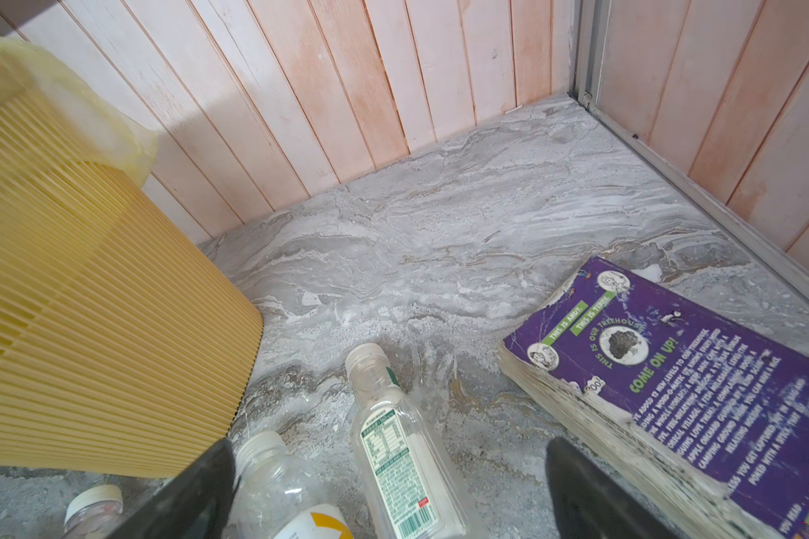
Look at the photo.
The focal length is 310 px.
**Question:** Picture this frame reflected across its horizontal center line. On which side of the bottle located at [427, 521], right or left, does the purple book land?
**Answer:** right

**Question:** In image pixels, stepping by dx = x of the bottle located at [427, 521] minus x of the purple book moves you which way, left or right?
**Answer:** left

